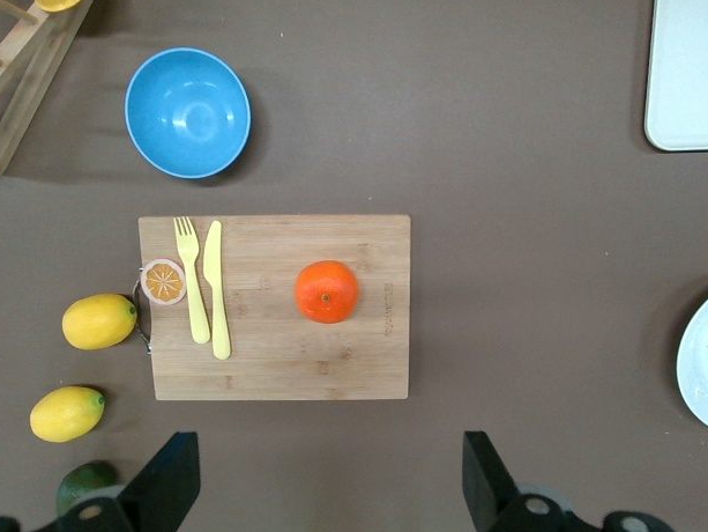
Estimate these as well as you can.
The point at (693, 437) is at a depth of 60 cm.
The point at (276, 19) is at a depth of 52 cm.
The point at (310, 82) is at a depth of 53 cm.
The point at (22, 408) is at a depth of 60 cm.
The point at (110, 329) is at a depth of 52 cm.
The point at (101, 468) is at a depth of 59 cm.
